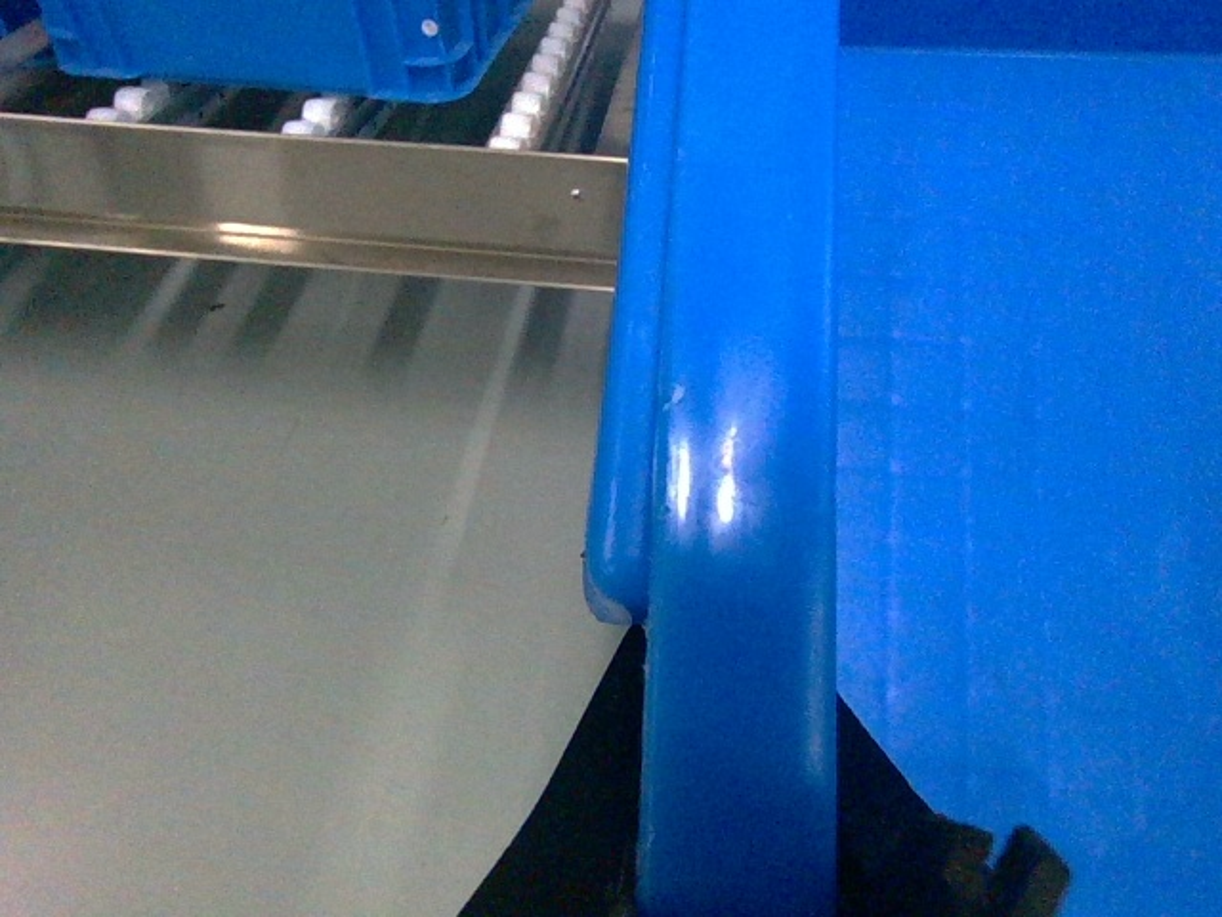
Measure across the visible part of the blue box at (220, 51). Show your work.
True size ≈ 32.8 cm
Edges: (56, 51), (497, 51)
Apparent size = 497 - 56 = 441 px
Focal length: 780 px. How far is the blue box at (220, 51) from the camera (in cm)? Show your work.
Distance = focal length · true size / apparent size = 780 · 32.8 / 441 = 58.0 cm
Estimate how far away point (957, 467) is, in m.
0.226
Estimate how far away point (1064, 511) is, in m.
0.221
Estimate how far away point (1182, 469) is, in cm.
22.3
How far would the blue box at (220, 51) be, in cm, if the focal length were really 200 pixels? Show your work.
Distance = focal length · true size / apparent size = 200 · 32.8 / 441 = 14.9 cm
